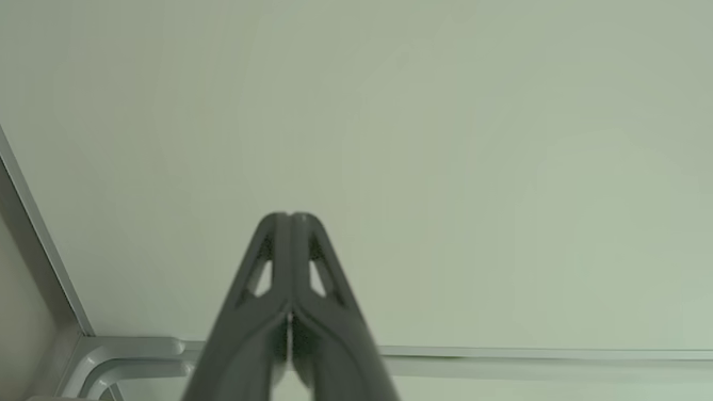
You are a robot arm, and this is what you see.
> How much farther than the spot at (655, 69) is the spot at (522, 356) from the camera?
approx. 28.8 centimetres
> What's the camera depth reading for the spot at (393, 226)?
approx. 70.4 centimetres
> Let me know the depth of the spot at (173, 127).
approx. 60.1 centimetres
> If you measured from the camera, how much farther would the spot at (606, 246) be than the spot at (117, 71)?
approx. 17.4 centimetres
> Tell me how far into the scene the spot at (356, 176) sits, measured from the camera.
approx. 65.5 centimetres
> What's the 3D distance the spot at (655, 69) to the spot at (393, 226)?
approx. 33.0 centimetres
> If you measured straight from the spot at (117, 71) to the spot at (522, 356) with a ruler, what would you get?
approx. 72.7 centimetres
